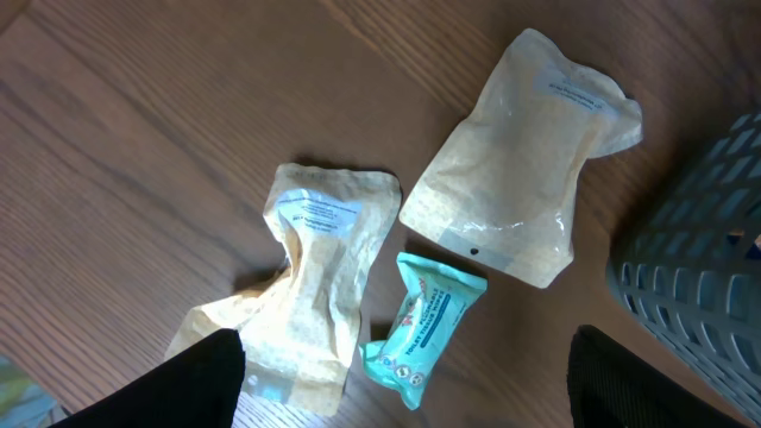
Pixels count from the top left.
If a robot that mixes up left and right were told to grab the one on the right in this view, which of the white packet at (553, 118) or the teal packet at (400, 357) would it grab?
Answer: The teal packet
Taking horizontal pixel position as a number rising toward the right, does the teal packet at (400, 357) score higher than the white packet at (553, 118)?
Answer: No
